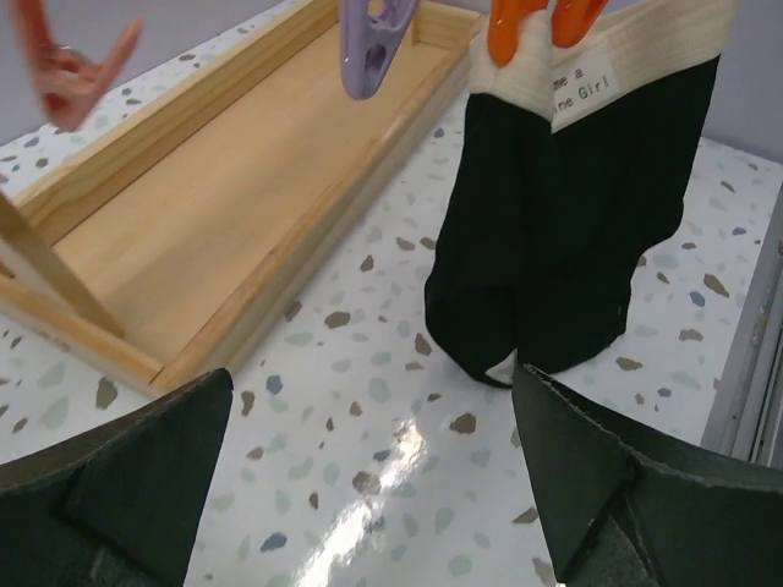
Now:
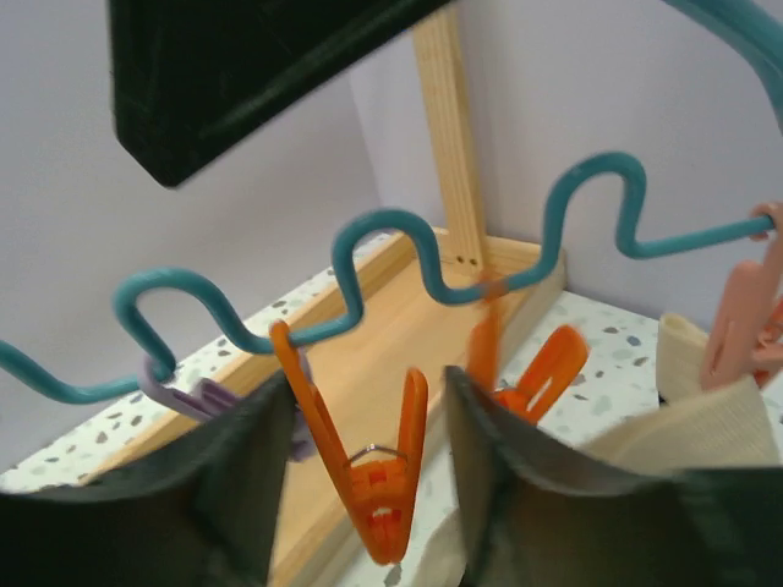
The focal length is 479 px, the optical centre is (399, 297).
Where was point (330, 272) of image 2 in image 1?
[241, 29]
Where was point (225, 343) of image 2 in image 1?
[131, 92]
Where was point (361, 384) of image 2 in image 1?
[305, 129]
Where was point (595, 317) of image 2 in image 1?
hidden
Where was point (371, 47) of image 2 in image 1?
moved
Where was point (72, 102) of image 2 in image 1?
out of view
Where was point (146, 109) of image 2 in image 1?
moved
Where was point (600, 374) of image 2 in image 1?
hidden
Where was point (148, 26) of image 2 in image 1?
moved
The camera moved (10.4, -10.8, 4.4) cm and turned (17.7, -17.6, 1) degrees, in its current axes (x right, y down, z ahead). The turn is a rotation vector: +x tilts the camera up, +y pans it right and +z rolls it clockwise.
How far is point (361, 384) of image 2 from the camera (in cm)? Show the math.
Match in image 1: (305, 129)
Lens distortion: small
Without the rotation = (305, 129) rotated by (-17.7, 17.6, -1) degrees = (454, 286)
Parallax in y = 286 - 384 = -98 px
Pixels from centre = 286 - 297 = -11 px
Depth = (focal length * move down - pixels from centre * move ahead) / parallax = (479 * (-10.8) - (-11) * 4.4) / (-98) = (-5173.2 - (-48.4)) / (-98) = -5124.8 / (-98) = 52.3 cm
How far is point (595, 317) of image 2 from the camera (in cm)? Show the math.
Match in image 1: hidden, so can't triangulate
Depth by eye: about 53.1 cm
